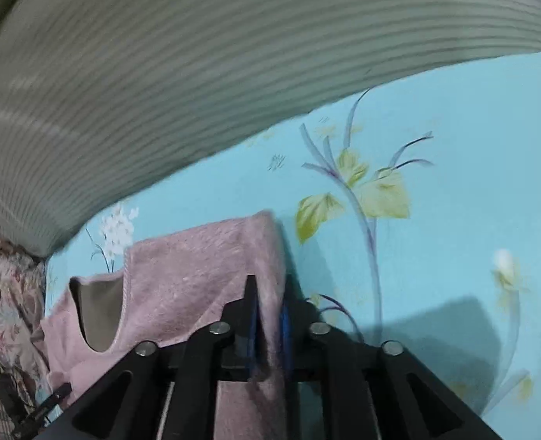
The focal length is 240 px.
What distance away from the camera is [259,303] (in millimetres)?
103

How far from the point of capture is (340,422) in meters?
0.040

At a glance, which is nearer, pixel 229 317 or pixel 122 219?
pixel 229 317

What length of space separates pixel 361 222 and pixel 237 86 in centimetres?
12.2

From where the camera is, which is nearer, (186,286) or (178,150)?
(186,286)

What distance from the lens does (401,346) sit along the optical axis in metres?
0.062

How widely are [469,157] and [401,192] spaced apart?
4.7 cm

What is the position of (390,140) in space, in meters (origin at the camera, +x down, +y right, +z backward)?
(-0.046, 0.069, -0.120)

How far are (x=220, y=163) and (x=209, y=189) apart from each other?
0.077 ft

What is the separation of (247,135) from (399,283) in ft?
0.497

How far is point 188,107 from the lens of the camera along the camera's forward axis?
16.0 centimetres

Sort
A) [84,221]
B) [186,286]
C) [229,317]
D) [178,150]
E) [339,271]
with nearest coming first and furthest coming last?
[229,317] < [339,271] < [186,286] < [178,150] < [84,221]

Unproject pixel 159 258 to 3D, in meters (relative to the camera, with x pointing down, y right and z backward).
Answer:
(0.028, -0.083, -0.164)

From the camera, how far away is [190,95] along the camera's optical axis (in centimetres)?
15.2

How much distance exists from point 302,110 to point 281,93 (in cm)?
2.1

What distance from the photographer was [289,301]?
0.327 ft

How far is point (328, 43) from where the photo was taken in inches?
4.75

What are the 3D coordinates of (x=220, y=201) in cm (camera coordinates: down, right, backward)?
(-1.3, -3.5, -16.6)

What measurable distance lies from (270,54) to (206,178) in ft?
0.346

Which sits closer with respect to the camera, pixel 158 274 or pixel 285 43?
pixel 285 43

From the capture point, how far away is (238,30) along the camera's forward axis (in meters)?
0.114

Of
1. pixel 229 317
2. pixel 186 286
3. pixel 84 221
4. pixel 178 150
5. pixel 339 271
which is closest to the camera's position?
pixel 229 317

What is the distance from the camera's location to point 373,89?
139 millimetres
